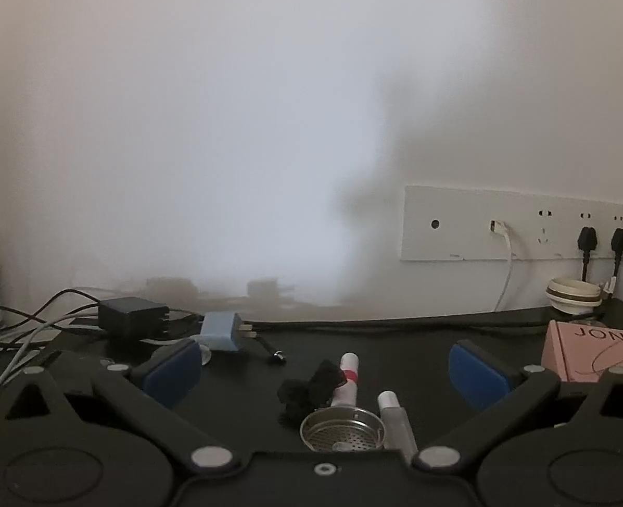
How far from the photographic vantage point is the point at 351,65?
0.409 m

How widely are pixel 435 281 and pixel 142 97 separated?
0.416 metres

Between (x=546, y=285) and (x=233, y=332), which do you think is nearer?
(x=233, y=332)

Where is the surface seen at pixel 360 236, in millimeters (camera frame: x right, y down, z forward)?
(56, -19, 448)

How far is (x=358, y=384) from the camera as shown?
309 millimetres

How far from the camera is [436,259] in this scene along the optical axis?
457 mm

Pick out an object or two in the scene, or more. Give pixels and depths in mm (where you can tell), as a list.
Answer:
- black desk (408, 344): 384 mm
- wall socket strip (518, 224): 458 mm
- white roll (575, 295): 418 mm
- red band (348, 376)
- metal strainer cup (343, 430): 240 mm
- blue plug (224, 331): 341 mm

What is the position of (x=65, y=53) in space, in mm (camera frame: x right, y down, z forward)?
(-311, -248, 370)

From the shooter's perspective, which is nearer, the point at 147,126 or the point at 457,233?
the point at 147,126

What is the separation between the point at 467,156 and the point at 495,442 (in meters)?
0.436

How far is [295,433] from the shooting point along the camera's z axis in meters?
0.246

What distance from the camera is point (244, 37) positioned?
15.46 inches

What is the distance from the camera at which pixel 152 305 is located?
37.3cm

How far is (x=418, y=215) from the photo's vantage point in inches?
17.54

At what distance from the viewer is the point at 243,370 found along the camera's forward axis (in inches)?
12.84

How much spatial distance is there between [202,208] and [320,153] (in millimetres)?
147

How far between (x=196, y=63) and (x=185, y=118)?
0.066 metres

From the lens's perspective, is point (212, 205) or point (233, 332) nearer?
point (233, 332)
